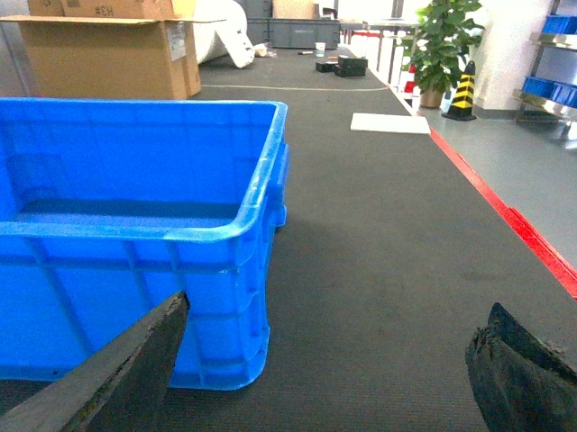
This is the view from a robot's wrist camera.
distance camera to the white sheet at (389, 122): 103.6 centimeters.
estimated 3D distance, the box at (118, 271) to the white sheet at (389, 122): 94.5 centimeters.
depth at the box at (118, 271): 23.9 centimeters.
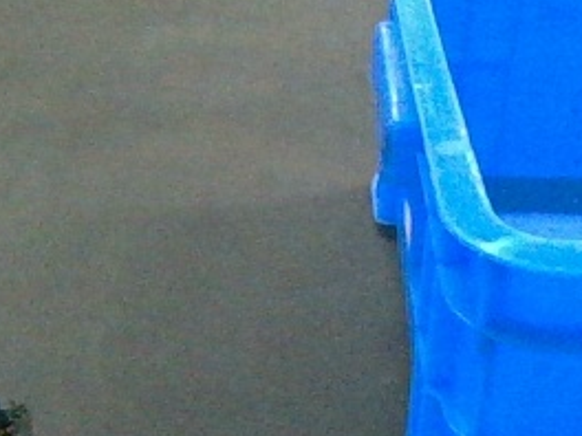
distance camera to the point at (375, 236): 52.6 centimeters.
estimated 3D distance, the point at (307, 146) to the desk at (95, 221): 16.4 centimeters.
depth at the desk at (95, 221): 54.1 centimeters.
